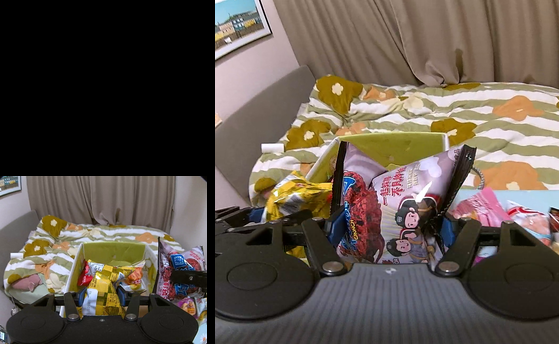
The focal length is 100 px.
What is the depth value of the green-lined box at column 114, row 251? A rough figure will do.
36 cm
How far is the point at column 75, row 219 beyond the red packet at column 84, row 276 as seen from the camera? A rough figure will do.
106 cm
is the orange packet at column 135, row 277 behind the point at column 105, row 234 depth-wise
Write 1 for yes and 0 for no.
0
nearer the camera? the yellow bag at column 104, row 287 or the flowered quilt at column 53, row 243
the yellow bag
How far away does the point at column 105, row 254 sit from the point where this was shot? A rough figure will do.
37 cm
What's the depth to the point at column 47, row 282? A rough figure will do.
57 cm
How far into the scene is the point at column 84, row 277, counting from the camera? A rough figure will do.
27 cm
